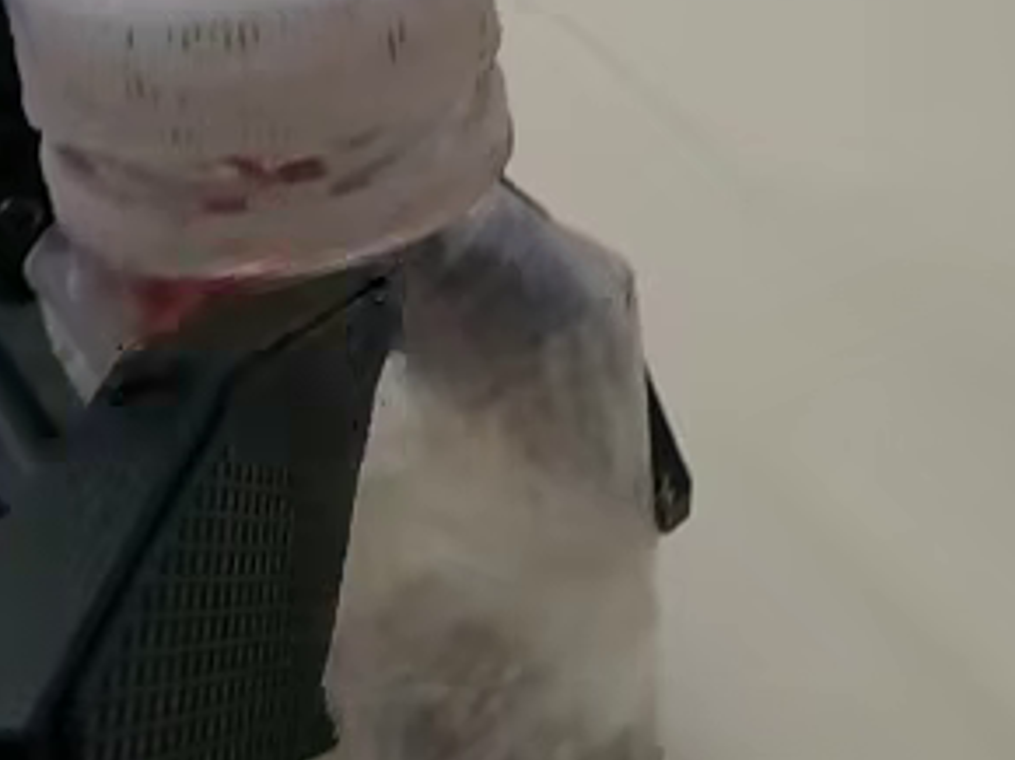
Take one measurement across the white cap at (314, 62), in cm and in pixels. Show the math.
Real size ≈ 3.9 cm
Opposite edges: (25, 98), (497, 40)
Size in the image = √((497 - 25)² + (98 - 40)²) = 476 px
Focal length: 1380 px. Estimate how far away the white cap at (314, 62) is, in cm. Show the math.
Distance = focal length · real size / size in the image = 1380 · 3.9 / 476 = 11.3 cm
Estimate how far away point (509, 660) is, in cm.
14.6
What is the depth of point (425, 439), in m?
0.13
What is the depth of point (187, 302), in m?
0.12
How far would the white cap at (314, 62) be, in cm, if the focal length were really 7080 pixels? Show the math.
Distance = focal length · real size / size in the image = 7080 · 3.9 / 476 = 58.0 cm
